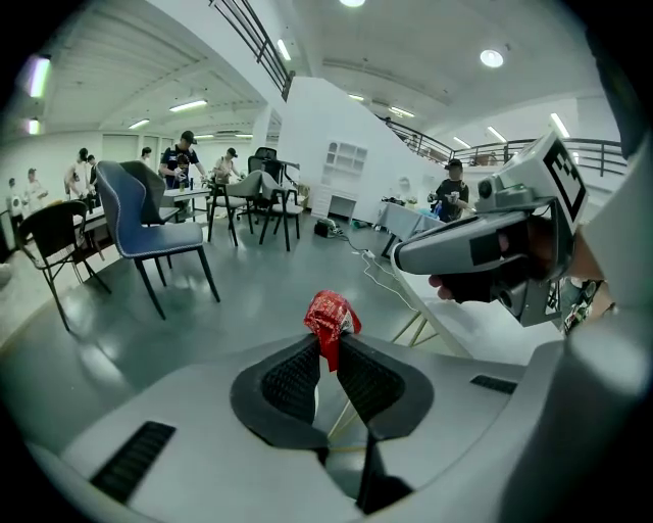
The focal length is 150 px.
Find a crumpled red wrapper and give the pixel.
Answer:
(330, 315)

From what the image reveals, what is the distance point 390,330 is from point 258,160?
276.9cm

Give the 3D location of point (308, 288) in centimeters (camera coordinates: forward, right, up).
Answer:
(130.0, -15.6, -26.5)

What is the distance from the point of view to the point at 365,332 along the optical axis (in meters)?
0.983

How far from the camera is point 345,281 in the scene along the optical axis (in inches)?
60.29

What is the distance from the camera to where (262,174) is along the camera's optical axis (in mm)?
1607

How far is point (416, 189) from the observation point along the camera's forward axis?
4.112 metres

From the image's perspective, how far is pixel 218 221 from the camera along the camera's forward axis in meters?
2.282

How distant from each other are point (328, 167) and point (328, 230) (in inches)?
96.23

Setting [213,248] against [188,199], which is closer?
[213,248]

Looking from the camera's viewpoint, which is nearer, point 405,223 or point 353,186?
point 405,223

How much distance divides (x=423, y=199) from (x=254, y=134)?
21.112 feet

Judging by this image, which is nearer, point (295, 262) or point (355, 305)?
point (355, 305)

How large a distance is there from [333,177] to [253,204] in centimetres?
243.5

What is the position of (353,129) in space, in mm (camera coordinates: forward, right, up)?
(3482, 733, 3530)

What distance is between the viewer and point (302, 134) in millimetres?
3614

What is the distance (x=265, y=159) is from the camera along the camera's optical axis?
2105 millimetres

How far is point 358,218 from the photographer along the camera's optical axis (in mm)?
4490
